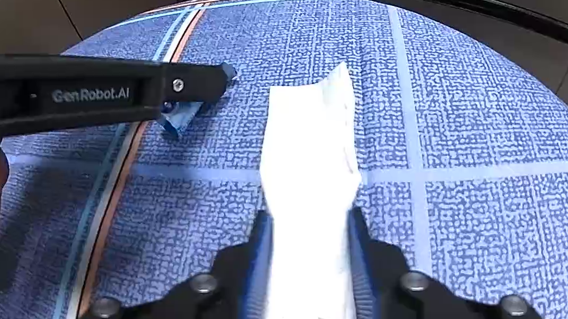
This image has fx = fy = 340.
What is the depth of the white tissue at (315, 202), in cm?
13.4
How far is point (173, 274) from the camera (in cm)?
12.3
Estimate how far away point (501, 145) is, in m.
0.138
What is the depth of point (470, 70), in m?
0.171
